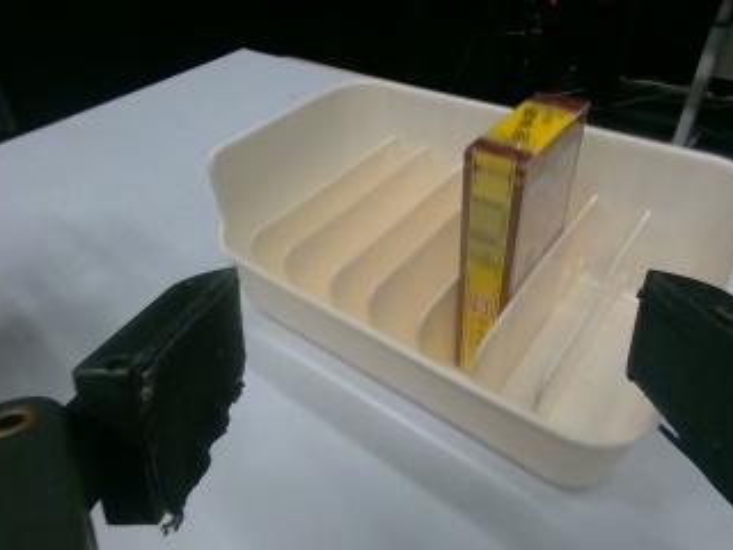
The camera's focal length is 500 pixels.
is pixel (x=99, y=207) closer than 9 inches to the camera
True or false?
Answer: false
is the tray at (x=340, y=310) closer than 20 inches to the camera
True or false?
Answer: true
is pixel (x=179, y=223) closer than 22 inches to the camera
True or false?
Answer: true
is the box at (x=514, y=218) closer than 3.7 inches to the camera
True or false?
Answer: false
